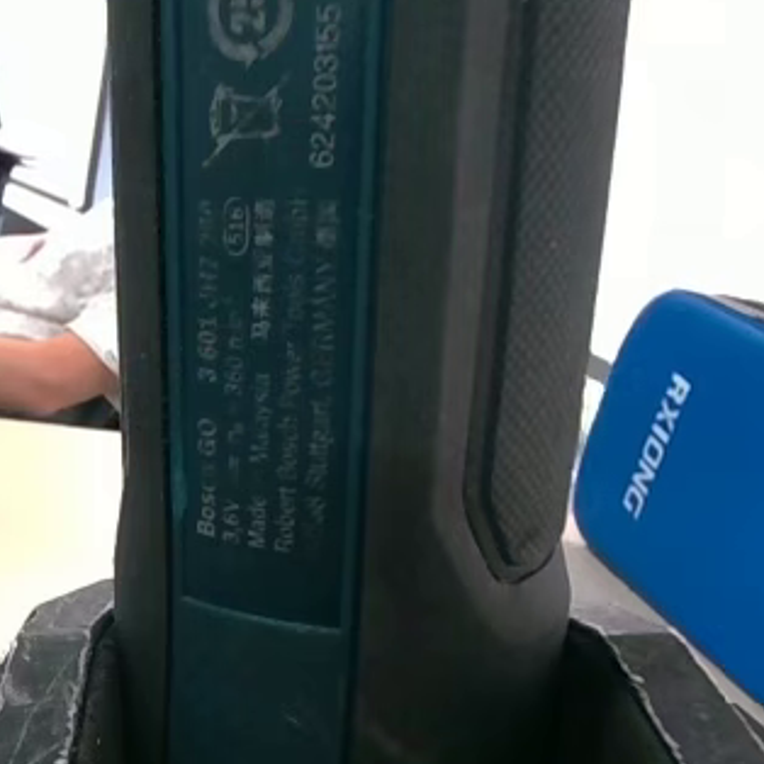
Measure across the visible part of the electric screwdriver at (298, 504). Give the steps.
True size: about 3.2 cm
Opposite edges: (122, 504), (565, 504)
Size in pixels = 565 - 122 = 443 px
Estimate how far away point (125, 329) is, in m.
0.066
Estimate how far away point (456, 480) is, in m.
0.063
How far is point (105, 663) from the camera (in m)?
0.075
